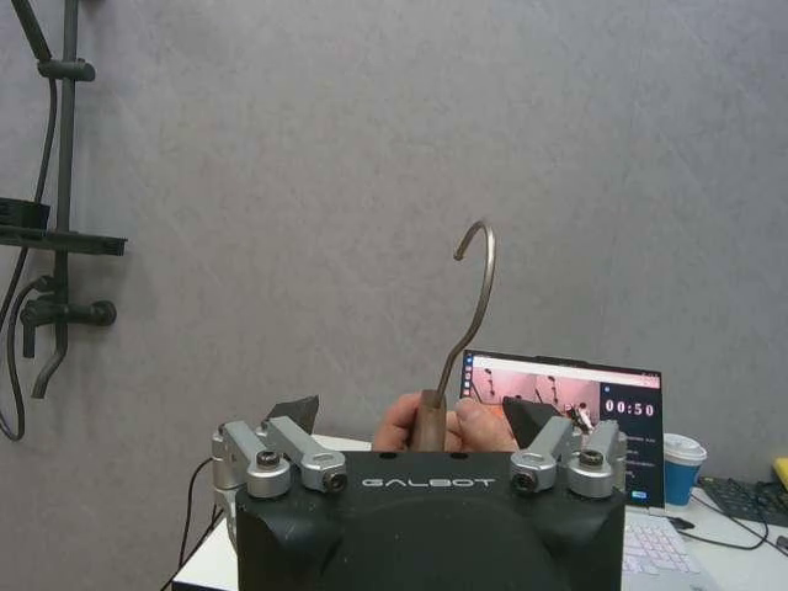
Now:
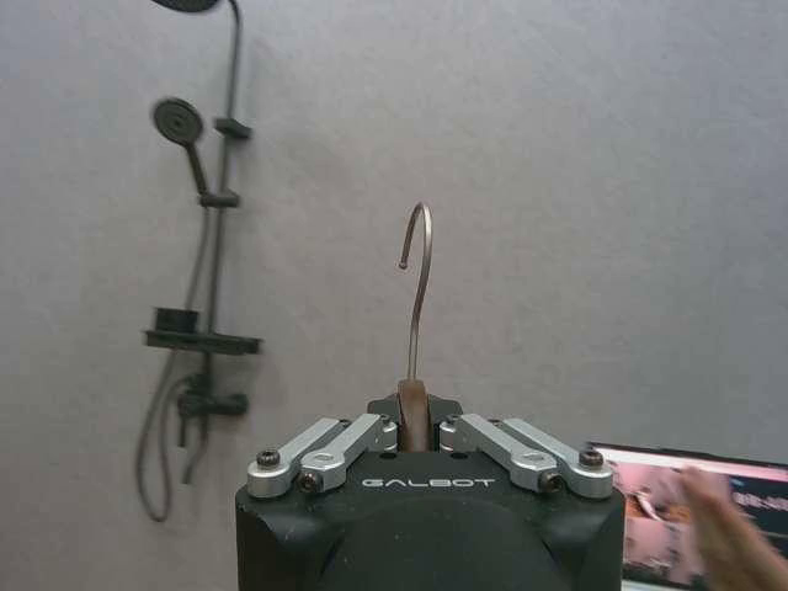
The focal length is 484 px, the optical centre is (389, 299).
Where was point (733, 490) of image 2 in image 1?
[603, 397]
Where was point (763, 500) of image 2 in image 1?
[629, 406]
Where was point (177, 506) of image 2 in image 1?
[38, 424]
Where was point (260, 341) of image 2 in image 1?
[125, 241]
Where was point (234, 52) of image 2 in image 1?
out of view
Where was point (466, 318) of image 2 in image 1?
[353, 220]
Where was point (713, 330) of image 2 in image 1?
[607, 239]
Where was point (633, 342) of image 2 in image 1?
[526, 250]
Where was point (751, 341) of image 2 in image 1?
[642, 252]
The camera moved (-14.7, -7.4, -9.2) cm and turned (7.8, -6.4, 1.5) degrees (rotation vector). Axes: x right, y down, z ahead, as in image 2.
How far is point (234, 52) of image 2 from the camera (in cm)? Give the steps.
Match in image 1: out of view, so can't triangulate
Depth ≈ 126.9 cm
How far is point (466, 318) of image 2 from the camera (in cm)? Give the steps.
Match in image 1: (353, 220)
Lens distortion: small
Without the rotation = (353, 220) rotated by (-7.8, 6.4, -1.5) degrees = (406, 287)
Shift in x = 406 − 466 = -60 px
Pixels from centre = 406 − 389 = 17 px
Depth = (focal length × move right − pixels from centre × move ahead) ÷ shift = (484 × (-14.7) − 17 × (-9.2)) ÷ (-60) = (-7114.8 − (-156.4)) ÷ (-60) = -6958.4 ÷ (-60) = 116.0 cm
